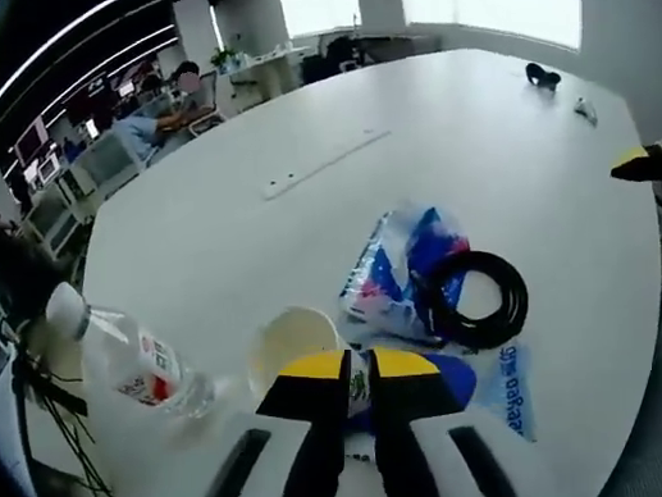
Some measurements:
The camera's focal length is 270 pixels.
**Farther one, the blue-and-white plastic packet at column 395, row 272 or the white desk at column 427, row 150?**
The white desk

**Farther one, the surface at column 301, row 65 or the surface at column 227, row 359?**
The surface at column 301, row 65

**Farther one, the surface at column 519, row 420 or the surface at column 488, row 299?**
The surface at column 488, row 299

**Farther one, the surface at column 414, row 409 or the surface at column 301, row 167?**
The surface at column 301, row 167

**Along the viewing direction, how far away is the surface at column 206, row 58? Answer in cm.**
376.3 cm

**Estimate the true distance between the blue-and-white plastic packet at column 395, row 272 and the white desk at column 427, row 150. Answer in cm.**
32.0 cm

